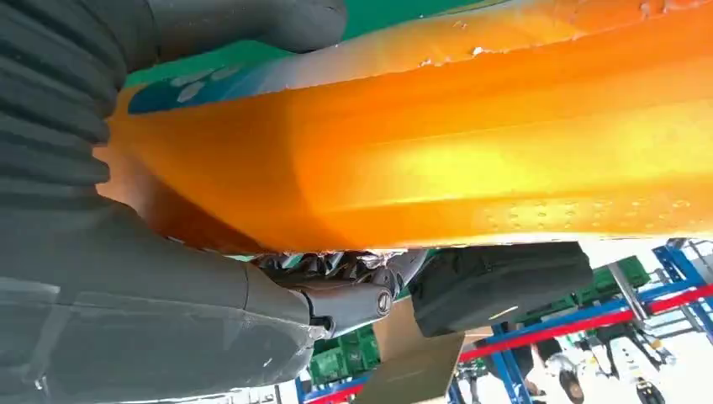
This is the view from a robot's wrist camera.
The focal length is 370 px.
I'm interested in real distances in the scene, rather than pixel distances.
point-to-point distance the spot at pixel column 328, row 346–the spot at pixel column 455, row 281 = 258 cm
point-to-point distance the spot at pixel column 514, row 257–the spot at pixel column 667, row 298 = 200 cm
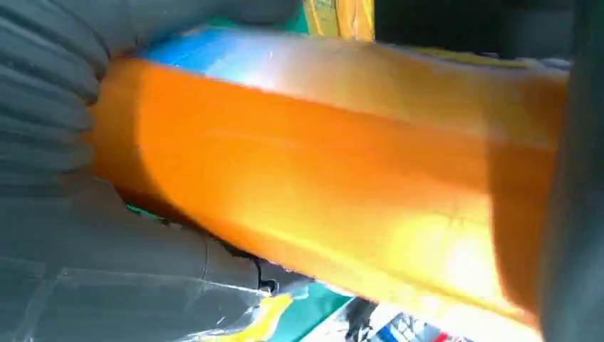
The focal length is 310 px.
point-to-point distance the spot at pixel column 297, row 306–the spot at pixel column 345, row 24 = 52 cm
